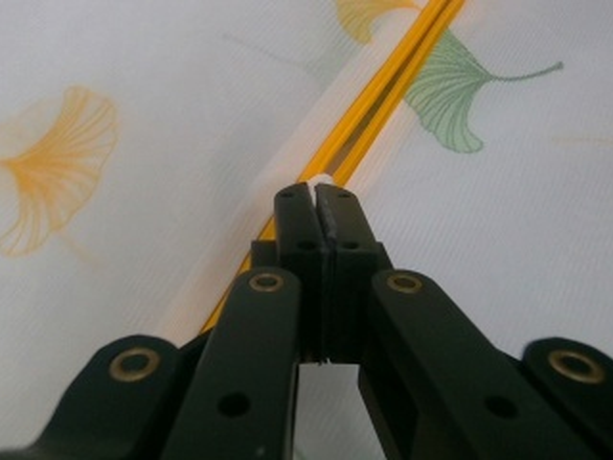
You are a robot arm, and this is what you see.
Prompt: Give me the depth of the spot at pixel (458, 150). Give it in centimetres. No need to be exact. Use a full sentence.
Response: The distance from the camera to the spot at pixel (458, 150) is 14 centimetres.

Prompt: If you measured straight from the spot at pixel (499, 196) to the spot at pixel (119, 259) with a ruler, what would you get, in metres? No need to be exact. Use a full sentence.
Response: Measured in 3D, the distance from the spot at pixel (499, 196) to the spot at pixel (119, 259) is 0.12 metres.

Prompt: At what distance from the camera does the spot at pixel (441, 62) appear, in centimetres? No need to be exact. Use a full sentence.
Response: Relative to the camera, the spot at pixel (441, 62) sits at a depth of 15 centimetres.

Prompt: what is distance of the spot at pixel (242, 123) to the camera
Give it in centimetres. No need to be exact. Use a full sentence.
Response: The spot at pixel (242, 123) is at a depth of 14 centimetres.

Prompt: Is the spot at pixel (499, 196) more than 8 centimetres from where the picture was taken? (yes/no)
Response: yes

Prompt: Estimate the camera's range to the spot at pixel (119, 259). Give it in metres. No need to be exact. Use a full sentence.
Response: Looking through the camera, the spot at pixel (119, 259) is about 0.12 metres away.

